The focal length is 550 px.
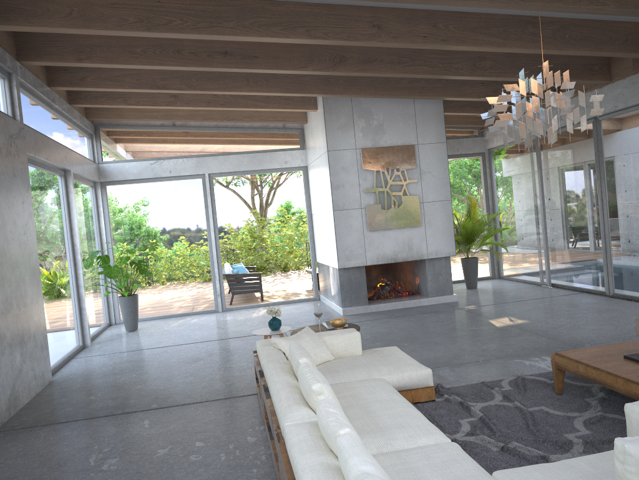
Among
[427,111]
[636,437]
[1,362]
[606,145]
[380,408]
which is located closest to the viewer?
[636,437]

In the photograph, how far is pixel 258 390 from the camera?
15.9 feet

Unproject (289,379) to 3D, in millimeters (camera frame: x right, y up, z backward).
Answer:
(-199, -937, -3717)

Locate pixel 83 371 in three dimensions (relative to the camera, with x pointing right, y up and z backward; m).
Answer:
(-2.91, -1.62, -6.82)

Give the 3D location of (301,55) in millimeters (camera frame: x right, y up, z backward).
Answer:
(-226, 2336, -7033)

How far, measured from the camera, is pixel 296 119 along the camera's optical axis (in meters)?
10.4

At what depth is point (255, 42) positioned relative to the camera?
6.93 metres

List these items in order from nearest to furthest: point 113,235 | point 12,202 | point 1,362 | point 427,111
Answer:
point 1,362 → point 12,202 → point 427,111 → point 113,235

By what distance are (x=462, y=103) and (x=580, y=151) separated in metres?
2.16

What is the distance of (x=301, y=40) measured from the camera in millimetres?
5892

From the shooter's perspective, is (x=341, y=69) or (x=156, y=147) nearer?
(x=341, y=69)

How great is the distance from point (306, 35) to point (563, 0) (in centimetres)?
250

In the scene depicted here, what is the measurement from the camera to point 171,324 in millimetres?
9753

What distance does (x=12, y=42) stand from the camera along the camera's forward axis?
20.9 feet

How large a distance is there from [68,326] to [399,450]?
6.31m

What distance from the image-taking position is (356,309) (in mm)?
9058

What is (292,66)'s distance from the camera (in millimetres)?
7015

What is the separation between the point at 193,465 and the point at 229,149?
307 inches

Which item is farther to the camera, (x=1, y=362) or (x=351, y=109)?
(x=351, y=109)

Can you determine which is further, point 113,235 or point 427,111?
point 113,235

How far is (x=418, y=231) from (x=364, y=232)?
3.02ft

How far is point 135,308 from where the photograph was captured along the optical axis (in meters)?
9.40

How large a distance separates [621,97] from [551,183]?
2.27 m
